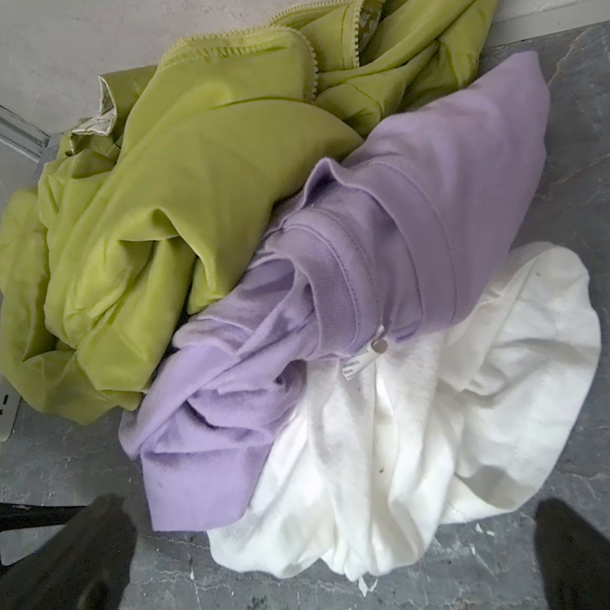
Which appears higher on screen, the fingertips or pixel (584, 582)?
In the picture, the fingertips appear higher than pixel (584, 582).
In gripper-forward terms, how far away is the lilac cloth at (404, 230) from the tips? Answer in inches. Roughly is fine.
4 inches forward.
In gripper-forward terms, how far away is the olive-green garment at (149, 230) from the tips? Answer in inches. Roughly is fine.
4 inches forward.
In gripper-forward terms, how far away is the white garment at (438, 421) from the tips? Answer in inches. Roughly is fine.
3 inches forward.
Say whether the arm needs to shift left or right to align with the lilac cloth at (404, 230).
That's right.
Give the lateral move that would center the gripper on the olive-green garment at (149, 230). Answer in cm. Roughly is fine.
8 centimeters to the left, more or less.
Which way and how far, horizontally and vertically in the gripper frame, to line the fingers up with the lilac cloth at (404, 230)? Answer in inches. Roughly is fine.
The alignment correction needed for the lilac cloth at (404, 230) in the gripper frame is 1 inch to the right and 1 inch up.
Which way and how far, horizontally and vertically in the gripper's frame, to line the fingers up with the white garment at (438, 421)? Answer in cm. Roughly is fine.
It's 5 centimeters to the right and 6 centimeters down in the gripper's frame.
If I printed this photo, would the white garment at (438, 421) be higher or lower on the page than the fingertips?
The white garment at (438, 421) is higher in the photo.
